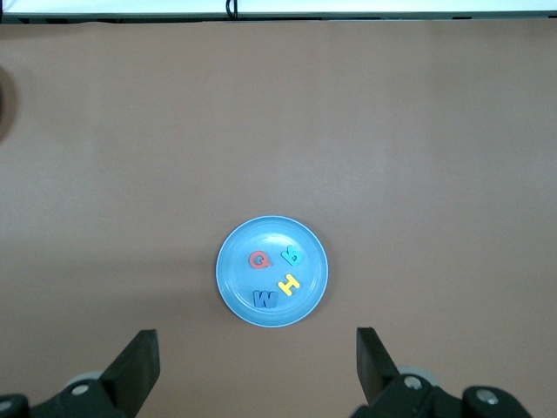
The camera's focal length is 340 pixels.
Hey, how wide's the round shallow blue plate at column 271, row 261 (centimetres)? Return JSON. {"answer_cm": 19.7}
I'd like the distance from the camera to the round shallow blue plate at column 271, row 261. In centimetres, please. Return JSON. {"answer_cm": 61.3}
